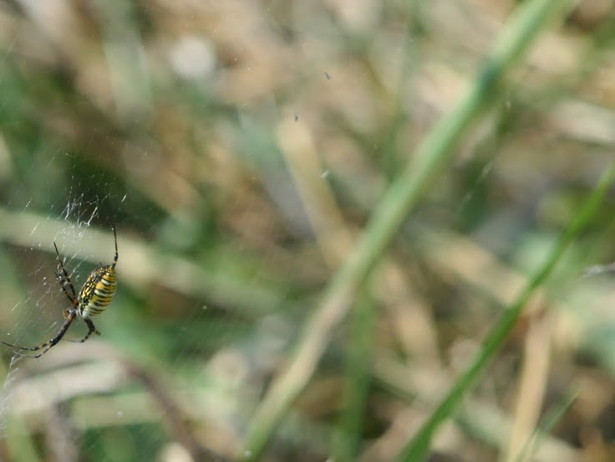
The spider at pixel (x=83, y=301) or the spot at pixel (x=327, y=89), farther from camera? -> spot at pixel (x=327, y=89)
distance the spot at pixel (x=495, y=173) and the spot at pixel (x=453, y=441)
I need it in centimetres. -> 10.9
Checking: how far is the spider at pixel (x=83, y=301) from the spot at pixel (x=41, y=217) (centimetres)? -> 5.7
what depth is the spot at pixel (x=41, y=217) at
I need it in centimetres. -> 48.4
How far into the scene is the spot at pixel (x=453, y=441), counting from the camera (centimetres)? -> 48.3
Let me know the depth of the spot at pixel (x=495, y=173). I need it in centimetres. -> 53.1
